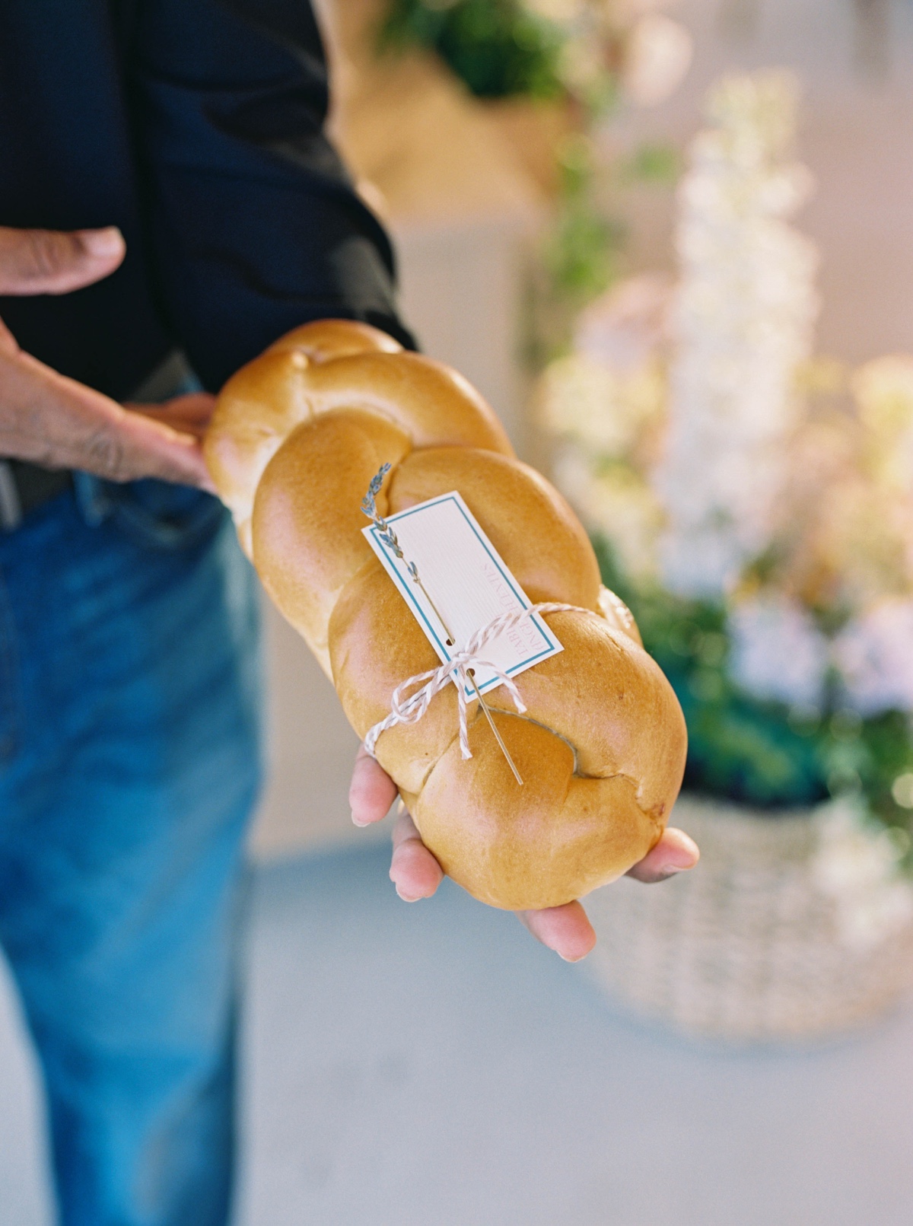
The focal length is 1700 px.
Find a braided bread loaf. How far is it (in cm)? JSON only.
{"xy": [376, 644], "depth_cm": 69.5}
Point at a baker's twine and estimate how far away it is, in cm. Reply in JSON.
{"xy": [462, 668], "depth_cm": 67.3}
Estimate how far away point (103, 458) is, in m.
0.821
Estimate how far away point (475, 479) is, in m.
0.734
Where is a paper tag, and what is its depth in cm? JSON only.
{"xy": [461, 586], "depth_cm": 70.0}
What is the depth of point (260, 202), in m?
0.863
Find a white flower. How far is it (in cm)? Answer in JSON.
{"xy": [736, 337], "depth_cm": 122.9}
